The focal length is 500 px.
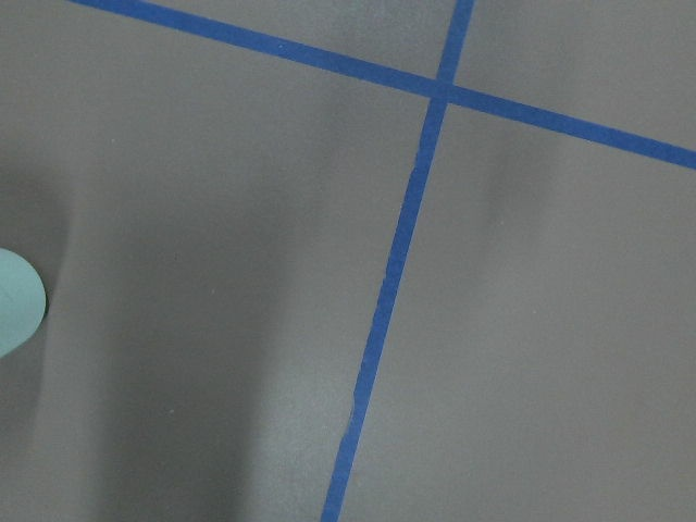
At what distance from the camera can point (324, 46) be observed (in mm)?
276

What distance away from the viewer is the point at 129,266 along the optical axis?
0.919ft

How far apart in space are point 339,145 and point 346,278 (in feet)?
0.247

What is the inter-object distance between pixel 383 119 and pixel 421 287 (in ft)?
0.320

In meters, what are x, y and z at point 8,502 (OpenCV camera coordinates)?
(-0.196, 0.141, 0.287)

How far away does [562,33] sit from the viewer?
11.03 inches

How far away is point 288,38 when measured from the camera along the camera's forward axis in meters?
0.275

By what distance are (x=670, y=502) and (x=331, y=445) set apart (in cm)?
21.1

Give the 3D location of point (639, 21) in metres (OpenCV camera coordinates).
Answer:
(0.164, -0.134, 0.281)

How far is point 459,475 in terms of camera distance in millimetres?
297

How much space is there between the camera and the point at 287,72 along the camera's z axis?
276 mm

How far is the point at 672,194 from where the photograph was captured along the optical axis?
290 millimetres

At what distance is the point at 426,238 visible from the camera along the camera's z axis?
0.286 meters

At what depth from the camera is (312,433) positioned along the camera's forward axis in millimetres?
292

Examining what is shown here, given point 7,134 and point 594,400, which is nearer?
point 7,134

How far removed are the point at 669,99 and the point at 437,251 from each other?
15.8 centimetres

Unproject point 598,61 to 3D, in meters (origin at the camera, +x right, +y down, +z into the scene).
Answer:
(0.141, -0.112, 0.282)

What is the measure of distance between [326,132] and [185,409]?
177 mm

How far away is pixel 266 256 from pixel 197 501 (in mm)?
150
